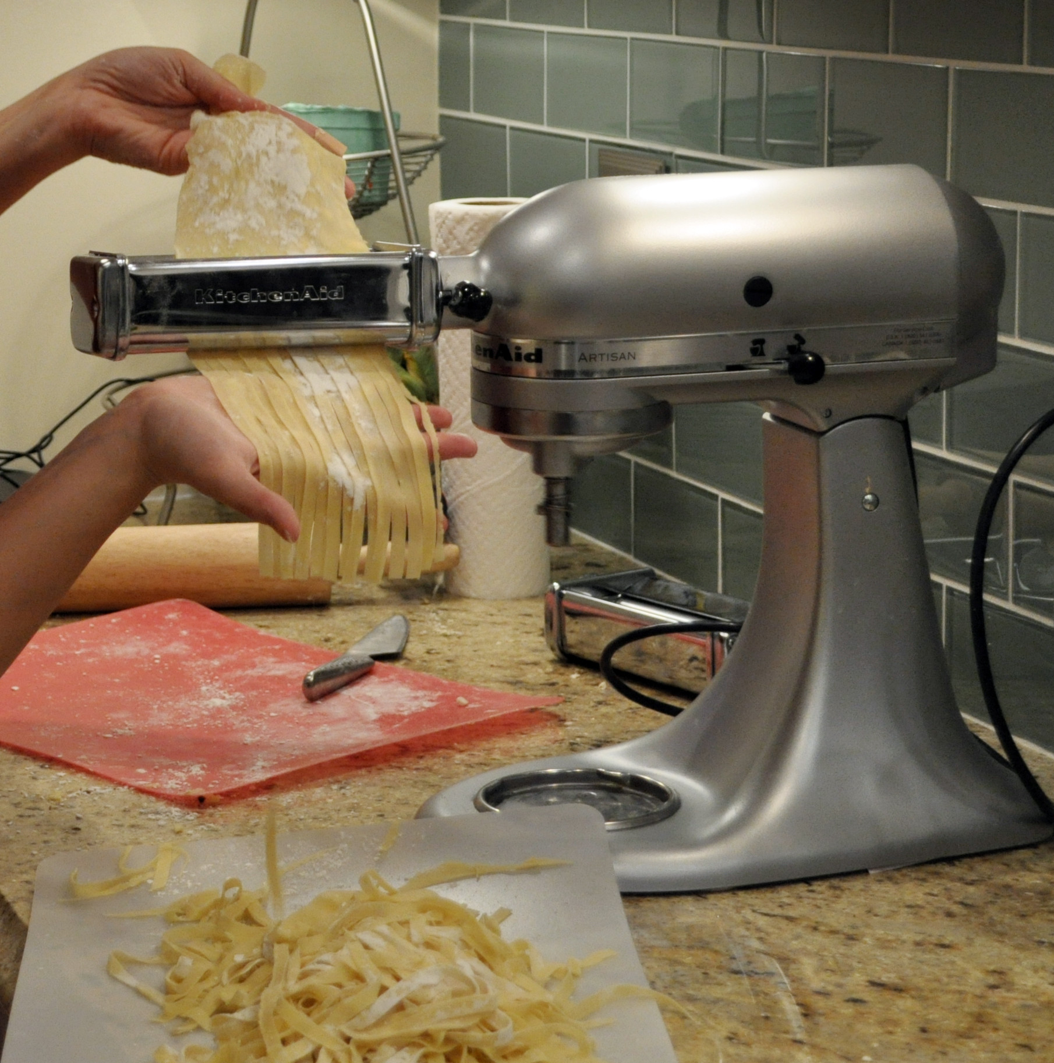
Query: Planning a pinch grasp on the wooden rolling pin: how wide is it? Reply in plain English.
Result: From the image, the width of the wooden rolling pin is estimated at 0.06 metres.
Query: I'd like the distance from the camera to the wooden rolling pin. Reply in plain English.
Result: Along the camera's viewing axis, the wooden rolling pin is 1.70 metres out.
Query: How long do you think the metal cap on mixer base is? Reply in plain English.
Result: The longest measurement of the metal cap on mixer base is around 0.11 metres.
